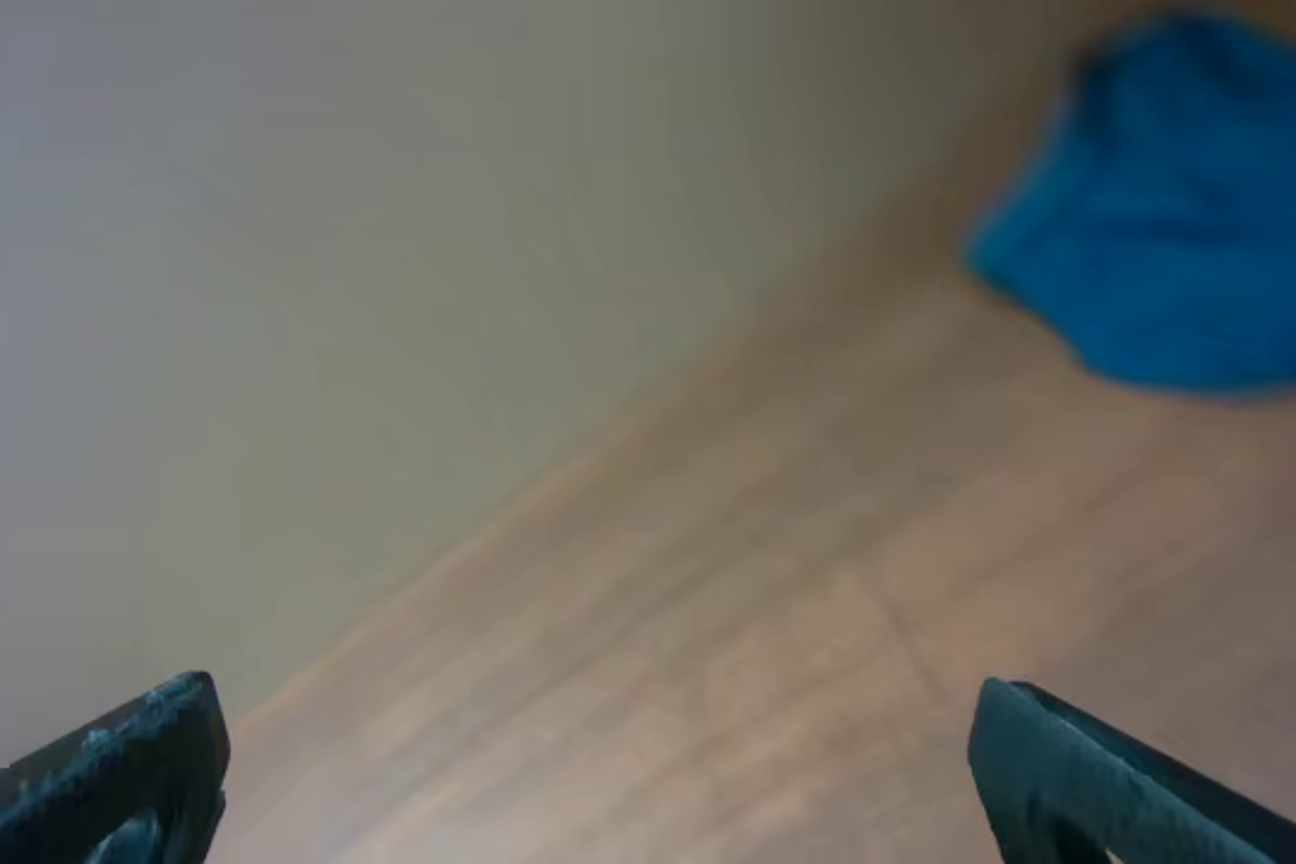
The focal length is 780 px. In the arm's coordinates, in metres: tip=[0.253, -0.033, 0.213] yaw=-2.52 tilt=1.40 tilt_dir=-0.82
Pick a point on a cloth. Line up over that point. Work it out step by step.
Cloth: at (1186, 238)
Going straight down, the gripper lands: below the image
Offset right in the image ≈ 0.177 m
Offset up in the image ≈ 0.298 m
Image right, in the arm's axes = (cos(yaw), sin(yaw)) = (cos(-2.52), sin(-2.52)) = (-0.813, -0.582)
Image up, in the arm's axes = (-sin(yaw), cos(yaw)) = (0.582, -0.813)
Move = offset right × image right + offset up × image up = 0.177 × (-0.813, -0.582) + 0.298 × (0.582, -0.813) = (0.030, -0.345) m
New position = tip + move = (0.253, -0.033) + (0.030, -0.345) = (0.283, -0.378) m
Length of the move = √(0.030² + (-0.345)²) = 0.346 m
Lined up already (within 0.02 m)? 0.346 ≥ 0.02, so no
